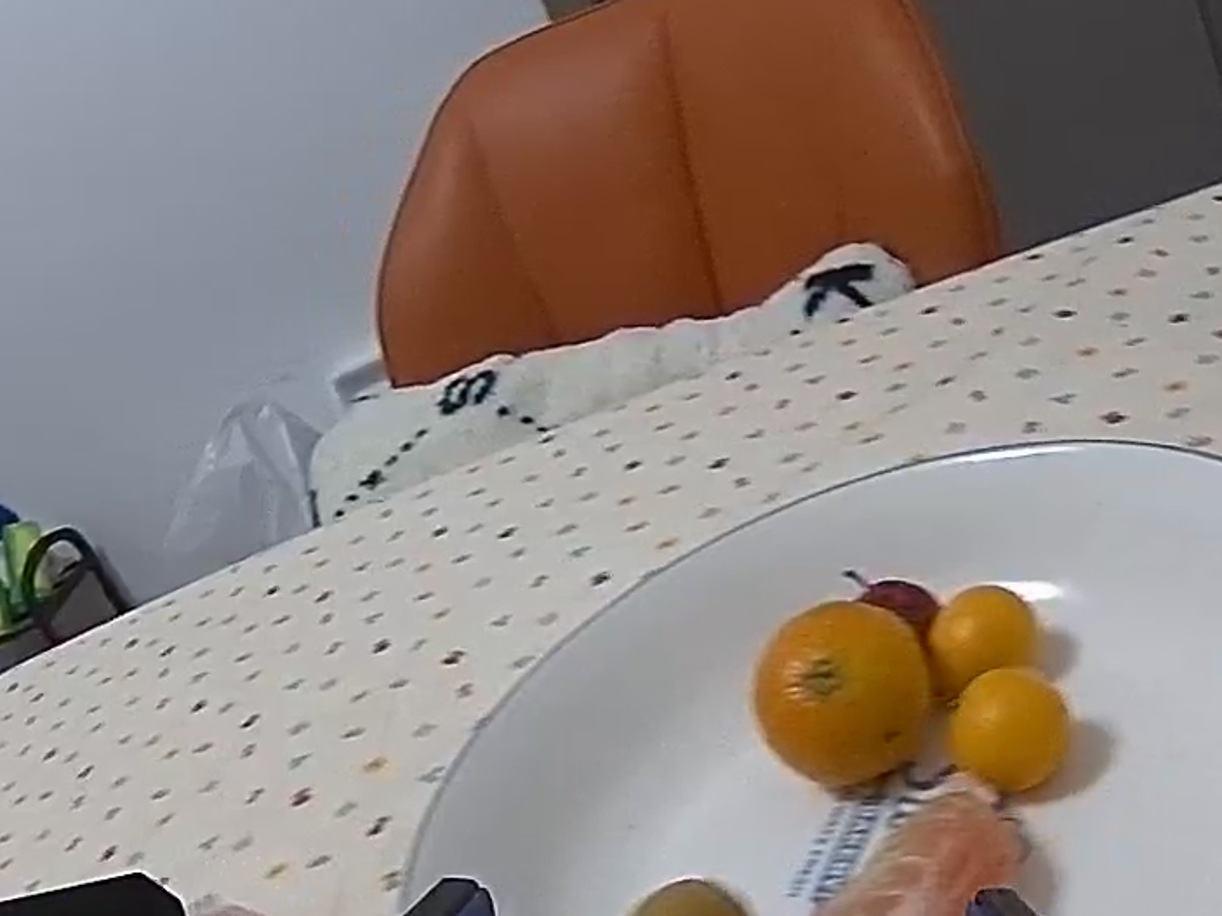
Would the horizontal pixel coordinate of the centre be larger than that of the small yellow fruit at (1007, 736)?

no

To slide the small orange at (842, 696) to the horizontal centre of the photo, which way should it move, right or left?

left

